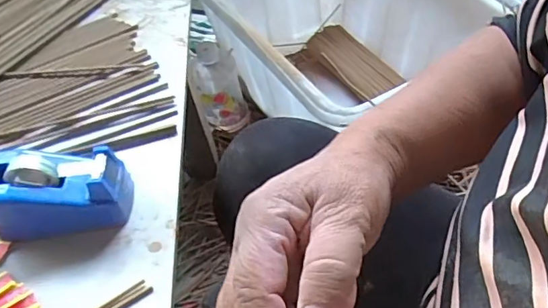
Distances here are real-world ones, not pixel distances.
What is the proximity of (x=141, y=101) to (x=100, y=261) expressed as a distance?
0.573 ft

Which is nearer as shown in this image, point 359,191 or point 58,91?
point 359,191

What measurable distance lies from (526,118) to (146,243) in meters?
0.304

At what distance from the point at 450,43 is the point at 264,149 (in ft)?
2.070

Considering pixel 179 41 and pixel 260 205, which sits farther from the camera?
pixel 179 41

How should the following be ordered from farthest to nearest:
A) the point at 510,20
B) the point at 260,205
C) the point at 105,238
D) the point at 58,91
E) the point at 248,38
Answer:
the point at 248,38 → the point at 58,91 → the point at 105,238 → the point at 510,20 → the point at 260,205

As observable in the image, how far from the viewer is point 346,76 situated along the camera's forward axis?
1074 mm

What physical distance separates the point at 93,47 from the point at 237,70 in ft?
1.585

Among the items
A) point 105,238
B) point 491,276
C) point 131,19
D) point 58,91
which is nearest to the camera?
point 491,276

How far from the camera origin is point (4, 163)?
1.375ft

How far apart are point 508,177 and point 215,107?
0.818 metres

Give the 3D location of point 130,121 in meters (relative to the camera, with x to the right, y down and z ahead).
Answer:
(-0.135, -0.032, 0.513)

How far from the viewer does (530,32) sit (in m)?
0.295

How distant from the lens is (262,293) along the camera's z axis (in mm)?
198

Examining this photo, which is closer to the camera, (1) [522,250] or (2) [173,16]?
(1) [522,250]

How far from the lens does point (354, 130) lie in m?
0.267

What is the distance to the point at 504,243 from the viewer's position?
20.0cm

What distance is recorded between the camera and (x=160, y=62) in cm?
56.1

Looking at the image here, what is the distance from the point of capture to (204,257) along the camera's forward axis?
2.913 ft

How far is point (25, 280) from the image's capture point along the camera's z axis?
16.01 inches

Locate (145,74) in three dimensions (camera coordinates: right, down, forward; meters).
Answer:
(-0.131, -0.083, 0.550)

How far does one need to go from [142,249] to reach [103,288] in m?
0.040

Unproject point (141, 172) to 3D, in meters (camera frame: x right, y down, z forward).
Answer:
(-0.114, 0.016, 0.465)
